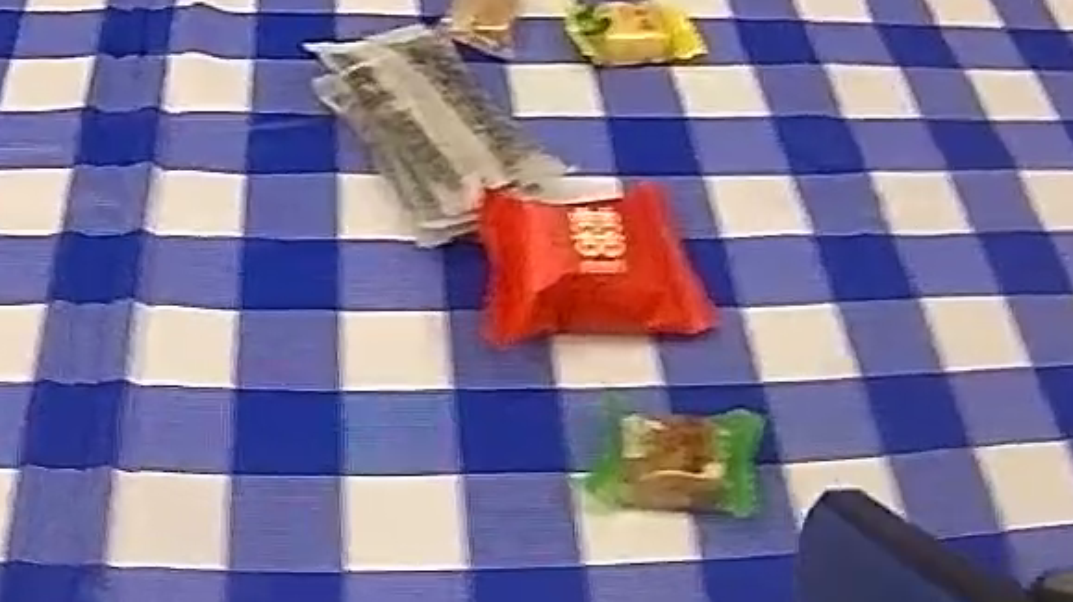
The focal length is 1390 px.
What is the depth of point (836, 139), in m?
0.428
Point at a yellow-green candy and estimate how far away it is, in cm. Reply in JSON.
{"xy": [632, 30], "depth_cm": 45.0}
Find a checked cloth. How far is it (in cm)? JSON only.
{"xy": [76, 147], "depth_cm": 41.5}
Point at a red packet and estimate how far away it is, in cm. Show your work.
Pixel: (595, 262)
Endpoints: (590, 197), (598, 335)
Apparent size = √((598 − 590)² + (335 − 197)²) = 138 px
Physical size ≈ 3.7 cm
Depth = focal length × physical size / apparent size = 1390 × 3.7 / 138 = 37.3 cm
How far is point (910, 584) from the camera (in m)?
0.105
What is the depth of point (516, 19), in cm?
45.6
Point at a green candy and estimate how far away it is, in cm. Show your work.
Pixel: (679, 456)
Endpoints: (598, 456), (759, 464)
Apparent size = √((759 − 598)² + (464 − 456)²) = 161 px
Physical size ≈ 3.9 cm
Depth = focal length × physical size / apparent size = 1390 × 3.9 / 161 = 33.7 cm
